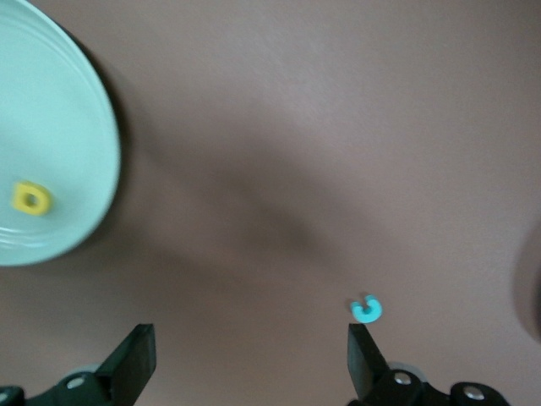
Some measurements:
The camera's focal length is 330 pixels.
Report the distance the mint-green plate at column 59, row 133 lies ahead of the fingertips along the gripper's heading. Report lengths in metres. 0.093 m
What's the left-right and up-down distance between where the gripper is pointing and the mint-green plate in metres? Left 0.153 m, then up 0.111 m
